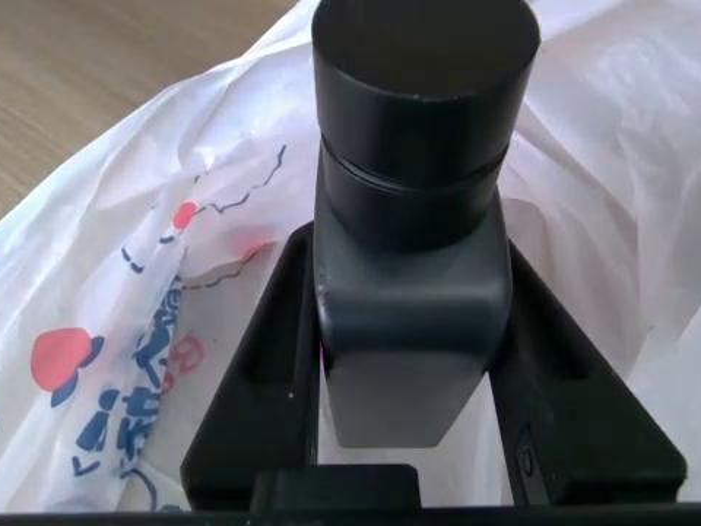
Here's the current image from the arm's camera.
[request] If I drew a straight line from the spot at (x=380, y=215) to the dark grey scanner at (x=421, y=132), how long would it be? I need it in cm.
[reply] 2 centimetres
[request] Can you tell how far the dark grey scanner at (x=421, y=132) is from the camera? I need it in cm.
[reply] 6 centimetres
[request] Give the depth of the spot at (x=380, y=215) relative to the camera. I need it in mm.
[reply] 74 millimetres
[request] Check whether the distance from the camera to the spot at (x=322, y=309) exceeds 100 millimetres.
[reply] No
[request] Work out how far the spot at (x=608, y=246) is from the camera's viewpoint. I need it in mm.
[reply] 179 millimetres
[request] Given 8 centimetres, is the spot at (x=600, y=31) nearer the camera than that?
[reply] No
